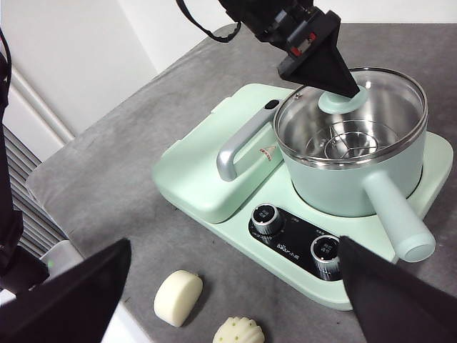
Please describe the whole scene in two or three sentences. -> A black robot arm is reaching down to the knob of a clear lid on a pale green pot with a long handle. The pot sits on a matching cooker with two control knobs and a flat section with a grey handle. Two small cream-coloured items, one smooth and one bumpy, lie on the grey table in front of it.
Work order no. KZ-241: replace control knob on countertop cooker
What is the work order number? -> KZ-241
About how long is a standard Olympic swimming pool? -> 50 metres
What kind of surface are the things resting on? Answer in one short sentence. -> They are resting on a grey tabletop.
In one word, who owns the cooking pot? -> I can't tell who owns it from a photo.
How far are the tips of the gripper jaws from the smooth bun seen at [177, 297]? Use centimeters. Leave out the unit. -> 30.0
